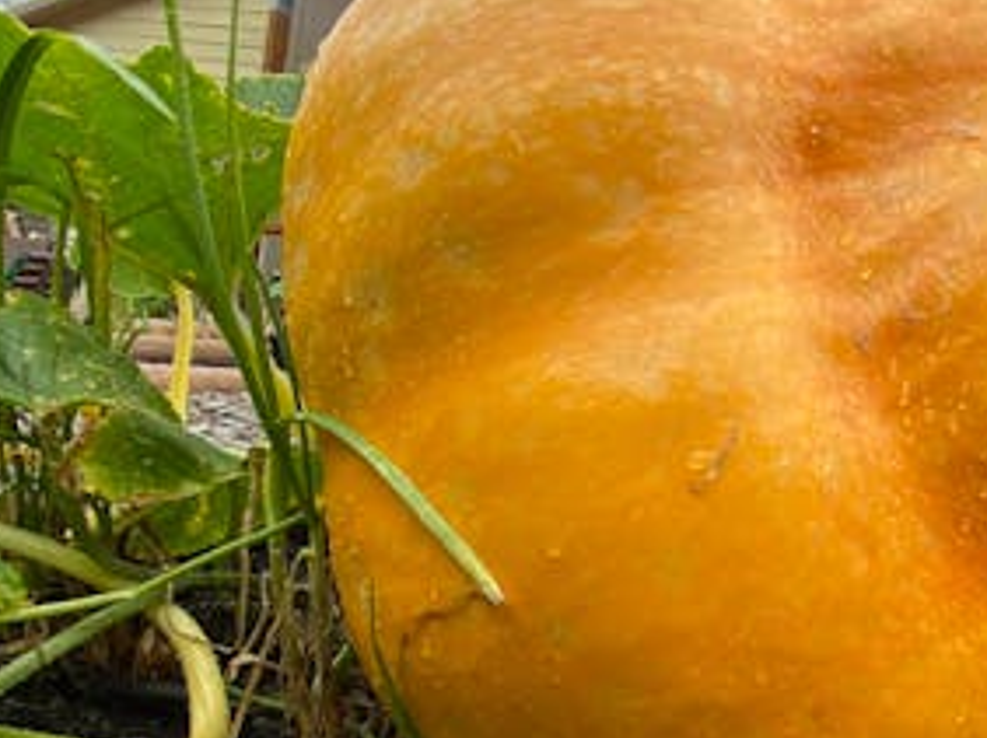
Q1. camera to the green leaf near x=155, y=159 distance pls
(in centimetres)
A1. 106.6 cm

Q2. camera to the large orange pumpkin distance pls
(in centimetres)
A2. 89.5 cm

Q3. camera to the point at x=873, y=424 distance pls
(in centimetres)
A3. 88.8 cm

